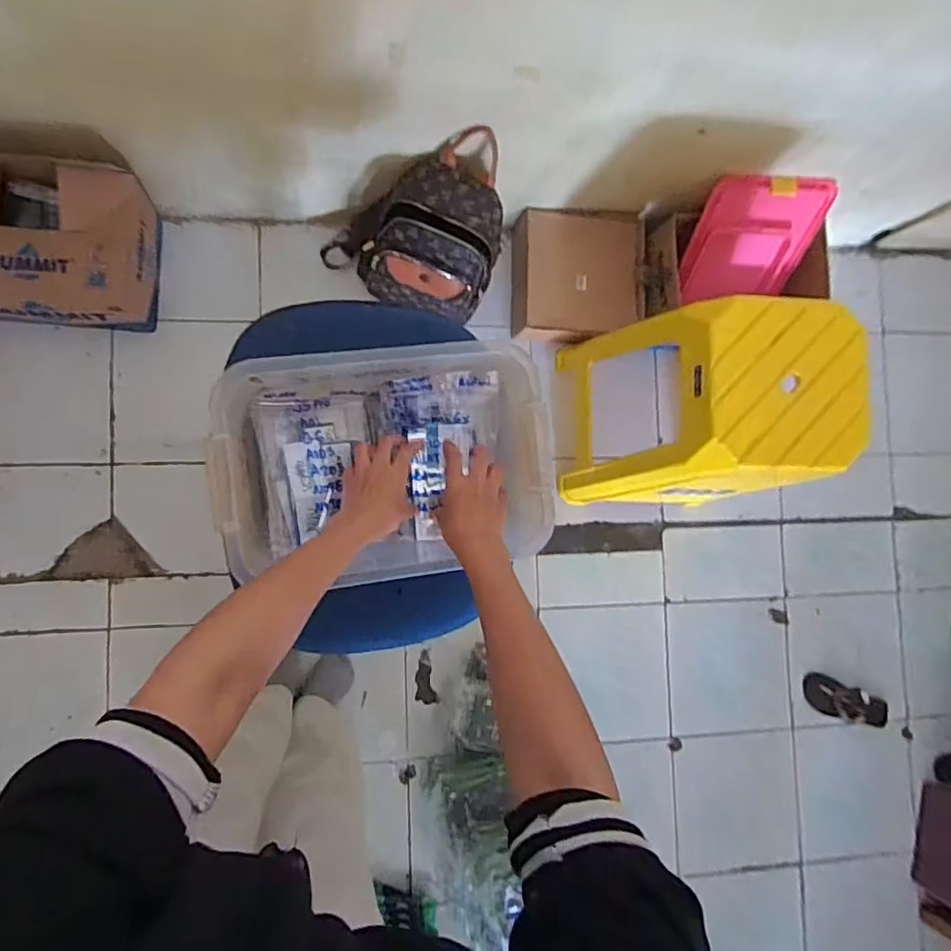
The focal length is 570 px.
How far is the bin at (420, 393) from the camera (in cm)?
63.1
